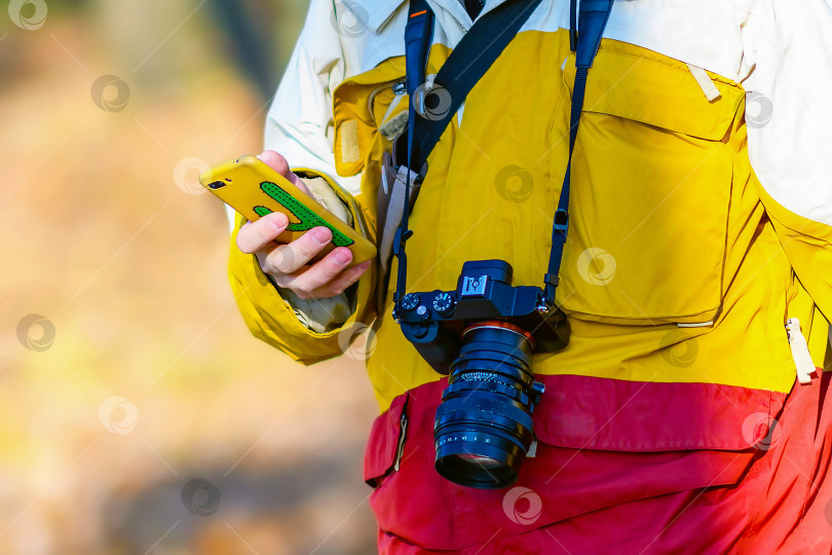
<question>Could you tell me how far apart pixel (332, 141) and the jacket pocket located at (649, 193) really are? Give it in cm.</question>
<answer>About 34.1 cm</answer>
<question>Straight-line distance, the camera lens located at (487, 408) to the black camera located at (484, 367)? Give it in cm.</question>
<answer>About 3.6 cm</answer>
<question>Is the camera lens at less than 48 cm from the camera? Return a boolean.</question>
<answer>False</answer>
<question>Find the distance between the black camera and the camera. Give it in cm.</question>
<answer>About 88.7 cm</answer>
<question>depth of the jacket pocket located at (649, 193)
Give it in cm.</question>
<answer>About 90.5 cm</answer>
